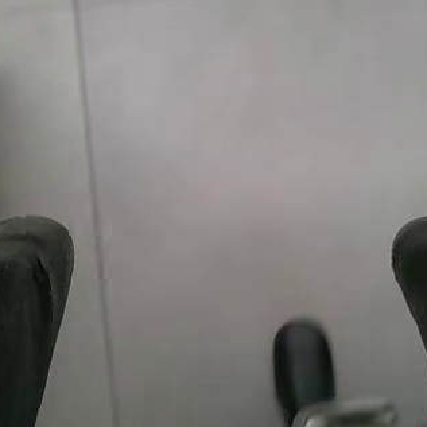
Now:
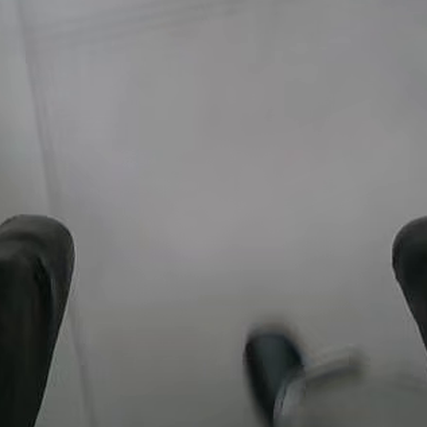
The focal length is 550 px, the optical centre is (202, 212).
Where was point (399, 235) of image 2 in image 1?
on the gripper
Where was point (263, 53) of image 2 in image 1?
[322, 38]
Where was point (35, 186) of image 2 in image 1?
[74, 154]
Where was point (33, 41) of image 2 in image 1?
[82, 1]
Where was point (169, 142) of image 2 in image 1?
[212, 123]
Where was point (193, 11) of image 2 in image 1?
out of view
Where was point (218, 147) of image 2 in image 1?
[263, 135]
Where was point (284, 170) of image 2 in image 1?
[328, 166]
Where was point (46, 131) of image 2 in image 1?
[89, 99]
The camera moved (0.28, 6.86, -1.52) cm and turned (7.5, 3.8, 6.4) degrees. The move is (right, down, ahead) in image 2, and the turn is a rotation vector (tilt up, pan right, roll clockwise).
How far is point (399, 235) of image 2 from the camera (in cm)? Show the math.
Same point in image 1: it moves with the camera, so can't triangulate
Estimated depth ~ 10.7 cm
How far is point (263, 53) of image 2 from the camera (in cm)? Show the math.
Same point in image 1: (322, 38)
Lens distortion: small
Without the rotation = (322, 38) rotated by (-7.5, -3.8, -6.4) degrees = (266, 106)
Parallax in y = 106 - 53 = 53 px
Pixels from centre = 106 - 212 = -106 px
Depth = (focal length * move down - pixels from centre * move ahead) / parallax = (550 * 6.86 - (-106) * (-1.52)) / 53 = (3773 - 161.12) / 53 = 3611.88 / 53 = 68.1 cm
